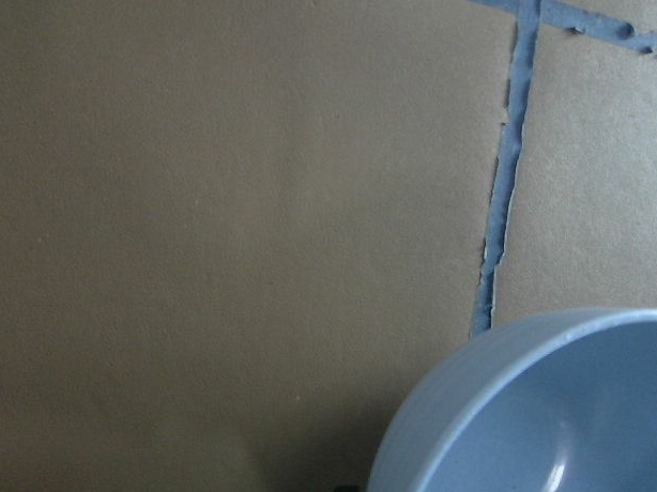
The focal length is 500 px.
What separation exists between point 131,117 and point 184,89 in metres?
0.019

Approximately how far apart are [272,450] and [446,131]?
0.435ft

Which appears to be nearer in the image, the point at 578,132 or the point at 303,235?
the point at 303,235

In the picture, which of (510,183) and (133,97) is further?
(510,183)

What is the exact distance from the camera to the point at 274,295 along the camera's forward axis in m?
0.174

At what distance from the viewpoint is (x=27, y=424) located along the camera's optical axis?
15.7 cm

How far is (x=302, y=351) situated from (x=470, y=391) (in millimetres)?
62

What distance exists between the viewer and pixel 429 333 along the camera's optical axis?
18.8 centimetres

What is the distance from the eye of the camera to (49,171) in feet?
0.514

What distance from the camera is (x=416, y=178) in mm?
185

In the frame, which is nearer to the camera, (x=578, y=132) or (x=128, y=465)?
(x=128, y=465)

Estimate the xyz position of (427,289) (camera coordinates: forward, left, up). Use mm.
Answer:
(187, -37, -16)

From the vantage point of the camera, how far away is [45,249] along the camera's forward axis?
0.157 m

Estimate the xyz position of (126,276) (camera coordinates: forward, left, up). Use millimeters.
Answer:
(163, 66, -10)

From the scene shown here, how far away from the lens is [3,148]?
0.154 m

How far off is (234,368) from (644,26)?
21.4cm

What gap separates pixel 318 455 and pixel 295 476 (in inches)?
0.42

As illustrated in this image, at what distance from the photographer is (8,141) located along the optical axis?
0.154m

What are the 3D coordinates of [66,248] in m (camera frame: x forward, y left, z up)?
(0.158, 0.083, -0.001)

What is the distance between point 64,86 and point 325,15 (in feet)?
0.293

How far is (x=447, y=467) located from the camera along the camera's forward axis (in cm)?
17.6
